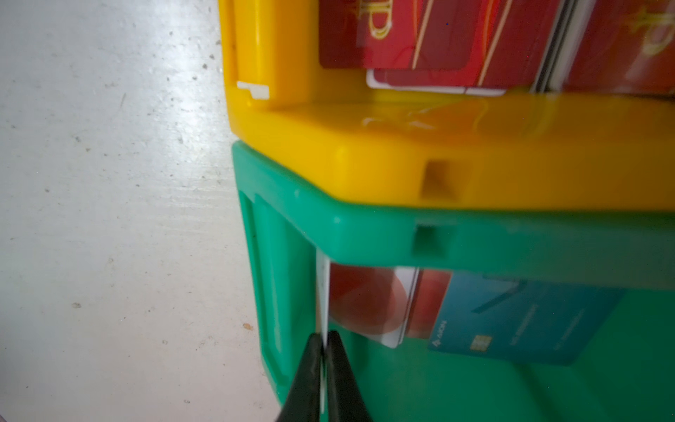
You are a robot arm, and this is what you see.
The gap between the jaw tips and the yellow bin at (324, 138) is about 8.2 centimeters.
